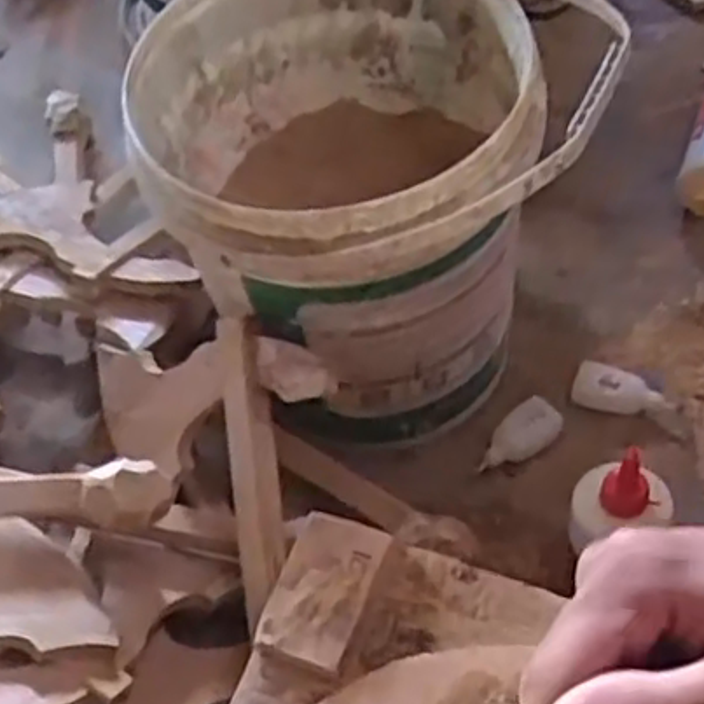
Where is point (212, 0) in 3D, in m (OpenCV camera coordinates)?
(-0.107, -0.270, 0.767)

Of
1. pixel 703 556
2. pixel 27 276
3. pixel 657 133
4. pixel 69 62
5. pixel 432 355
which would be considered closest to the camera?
pixel 703 556

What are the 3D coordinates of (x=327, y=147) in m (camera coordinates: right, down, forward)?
(-0.021, -0.179, 0.867)

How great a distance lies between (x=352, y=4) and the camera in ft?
2.63

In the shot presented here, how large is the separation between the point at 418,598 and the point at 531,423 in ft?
0.92

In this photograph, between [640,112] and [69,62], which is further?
[69,62]

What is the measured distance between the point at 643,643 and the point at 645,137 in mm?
878

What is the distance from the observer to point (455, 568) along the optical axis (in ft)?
2.02

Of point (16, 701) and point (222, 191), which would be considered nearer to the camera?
point (16, 701)

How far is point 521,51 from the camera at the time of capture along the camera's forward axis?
70.4 cm

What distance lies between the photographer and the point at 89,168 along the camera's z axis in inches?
44.70

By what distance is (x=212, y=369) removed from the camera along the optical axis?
0.75 m

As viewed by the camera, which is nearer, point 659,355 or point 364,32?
point 364,32

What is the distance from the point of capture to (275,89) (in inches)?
33.59

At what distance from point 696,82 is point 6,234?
0.76m

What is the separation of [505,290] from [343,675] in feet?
1.04

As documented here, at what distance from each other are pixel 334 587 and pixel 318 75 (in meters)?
0.47

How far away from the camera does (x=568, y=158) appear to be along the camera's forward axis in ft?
1.98

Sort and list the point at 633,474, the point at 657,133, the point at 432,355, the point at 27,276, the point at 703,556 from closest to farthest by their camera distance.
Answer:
the point at 703,556, the point at 633,474, the point at 432,355, the point at 27,276, the point at 657,133

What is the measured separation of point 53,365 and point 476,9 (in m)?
0.52

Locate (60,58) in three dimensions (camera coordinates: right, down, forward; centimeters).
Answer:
(-36.0, -36.2, 123.2)

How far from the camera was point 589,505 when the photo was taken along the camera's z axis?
25.43 inches

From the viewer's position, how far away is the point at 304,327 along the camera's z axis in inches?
27.98
